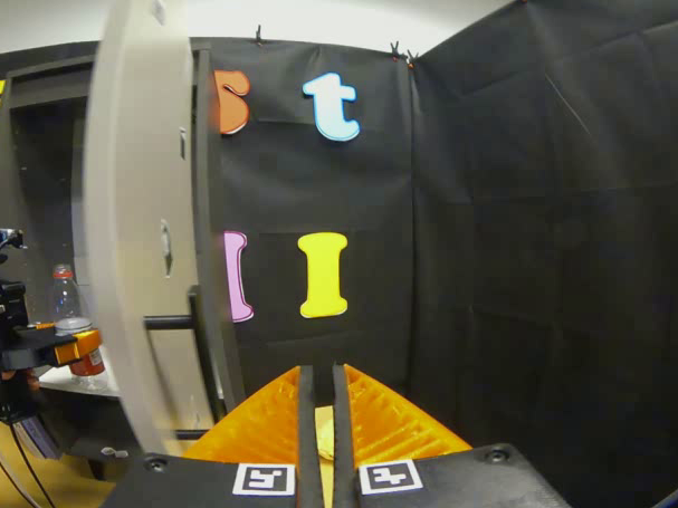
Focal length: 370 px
Estimate the real-world distance between the point at (273,342) and the point at (579,252).
[A] 0.865 metres
[B] 1.689 metres
A

Could you estimate how far the point at (462,18) is from the camera?
[A] 1.326 metres
[B] 2.119 metres
[C] 0.829 metres
[D] 3.386 metres
A

Depth estimate for the point at (252,328), please.
[A] 3.142 metres
[B] 1.485 metres
[C] 1.021 metres
[D] 2.160 metres
C

Does the point at (260,116) fall at a range of less than 2 metres from the camera?
[A] No
[B] Yes
B

Is the point at (240,248) nearer the camera than the point at (579,252), or is it the reverse?
[A] the point at (579,252)
[B] the point at (240,248)
A

The point at (273,342) — depth?
[A] 0.499 metres
[B] 1.042 metres
B

Calculate the distance from the point at (336,285) to the point at (240,248).
[A] 0.317 metres
[B] 0.191 metres
A

Tell me the distance from the viewpoint to the point at (336,285).
[A] 9.319 metres
[B] 1.096 metres
[C] 4.566 metres
[D] 2.237 metres
B

